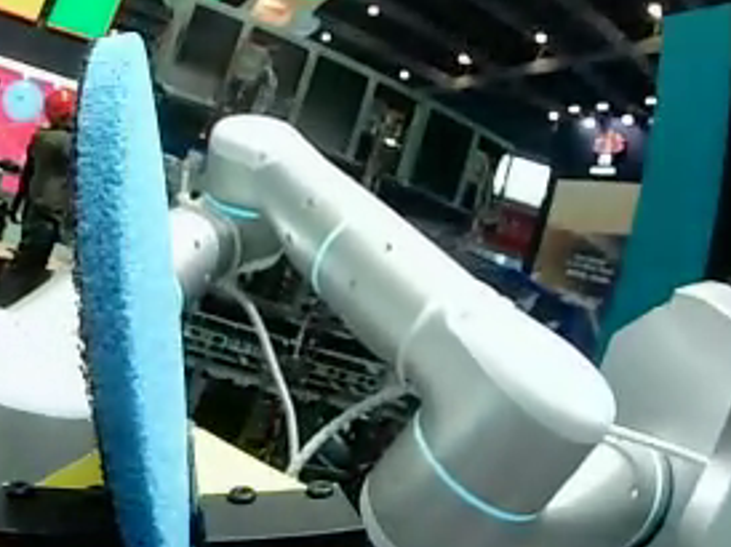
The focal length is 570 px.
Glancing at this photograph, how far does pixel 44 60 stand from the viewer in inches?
221.11

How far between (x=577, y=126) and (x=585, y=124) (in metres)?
0.14

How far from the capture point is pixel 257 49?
222.2cm

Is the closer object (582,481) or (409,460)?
(409,460)

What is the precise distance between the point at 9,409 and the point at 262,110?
2230 millimetres

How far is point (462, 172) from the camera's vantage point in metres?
2.80

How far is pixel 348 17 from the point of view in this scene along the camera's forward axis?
686.8 cm

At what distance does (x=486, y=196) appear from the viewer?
284.9 cm

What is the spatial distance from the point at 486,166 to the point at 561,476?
2.63 meters

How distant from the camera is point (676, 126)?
2.22m

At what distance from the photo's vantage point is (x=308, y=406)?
270.8cm

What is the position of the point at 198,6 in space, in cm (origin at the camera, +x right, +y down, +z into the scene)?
(-64.4, -110.8, 208.1)

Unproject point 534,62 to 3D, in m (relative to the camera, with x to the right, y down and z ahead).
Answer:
(2.517, -2.796, 7.304)

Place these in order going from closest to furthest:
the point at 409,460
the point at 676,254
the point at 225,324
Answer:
the point at 409,460
the point at 676,254
the point at 225,324

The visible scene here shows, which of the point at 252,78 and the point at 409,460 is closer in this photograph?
the point at 409,460

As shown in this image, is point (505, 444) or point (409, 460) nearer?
point (505, 444)

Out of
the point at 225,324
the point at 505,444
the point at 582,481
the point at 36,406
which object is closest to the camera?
the point at 36,406

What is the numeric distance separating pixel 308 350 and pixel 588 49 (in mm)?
6292

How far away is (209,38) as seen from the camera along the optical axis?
2.13 m

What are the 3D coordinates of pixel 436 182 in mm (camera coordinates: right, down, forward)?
(357, -432, 2749)

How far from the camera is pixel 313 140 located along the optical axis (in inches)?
95.46

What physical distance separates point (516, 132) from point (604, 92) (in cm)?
156.1

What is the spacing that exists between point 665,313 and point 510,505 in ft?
0.97
